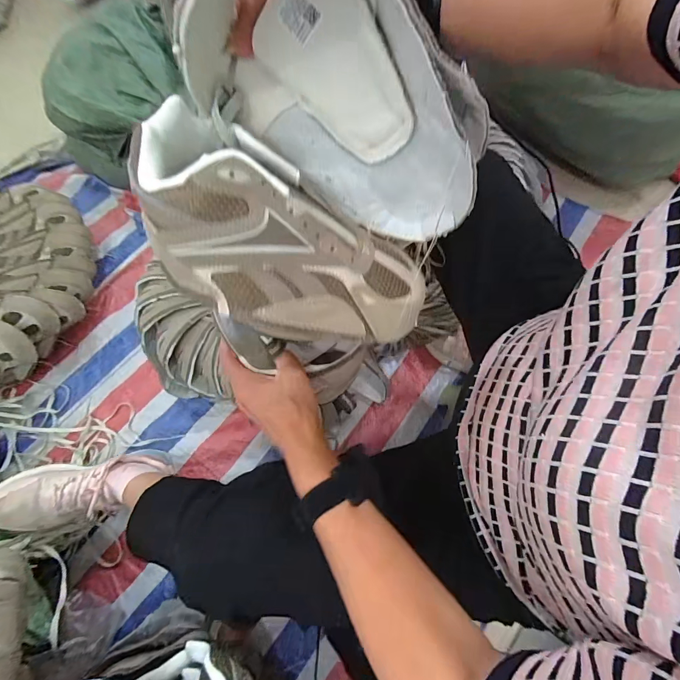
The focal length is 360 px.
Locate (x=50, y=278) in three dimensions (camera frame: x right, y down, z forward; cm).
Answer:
(-60.0, -13.2, 79.8)

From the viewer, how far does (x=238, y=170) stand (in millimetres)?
222

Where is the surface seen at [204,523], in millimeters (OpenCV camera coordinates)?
(-144, 196, 408)

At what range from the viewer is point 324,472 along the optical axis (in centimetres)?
31.0

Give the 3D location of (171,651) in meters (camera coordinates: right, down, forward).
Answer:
(-0.222, 0.415, 0.515)

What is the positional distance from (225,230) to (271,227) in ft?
0.09

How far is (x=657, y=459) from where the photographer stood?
0.499 feet

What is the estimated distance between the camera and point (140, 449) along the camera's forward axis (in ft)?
2.58

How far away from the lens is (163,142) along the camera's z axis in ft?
0.77

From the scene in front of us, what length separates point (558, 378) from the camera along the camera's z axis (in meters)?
0.24

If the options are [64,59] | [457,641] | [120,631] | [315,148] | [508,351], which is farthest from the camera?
[64,59]

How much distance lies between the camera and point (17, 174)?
3.425ft

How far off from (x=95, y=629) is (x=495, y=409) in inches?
30.44

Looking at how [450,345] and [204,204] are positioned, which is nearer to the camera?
[204,204]

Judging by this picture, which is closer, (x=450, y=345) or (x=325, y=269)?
(x=325, y=269)

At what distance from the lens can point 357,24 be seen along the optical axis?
23.3 cm

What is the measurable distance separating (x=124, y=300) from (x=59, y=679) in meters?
0.70

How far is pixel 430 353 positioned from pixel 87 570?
786 mm

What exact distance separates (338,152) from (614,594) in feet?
1.05

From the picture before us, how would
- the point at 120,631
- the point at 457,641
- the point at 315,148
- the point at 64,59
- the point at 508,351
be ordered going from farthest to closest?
the point at 64,59 > the point at 120,631 > the point at 508,351 > the point at 315,148 > the point at 457,641

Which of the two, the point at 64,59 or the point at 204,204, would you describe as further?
the point at 64,59

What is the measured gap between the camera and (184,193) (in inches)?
8.57

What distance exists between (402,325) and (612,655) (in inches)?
8.32
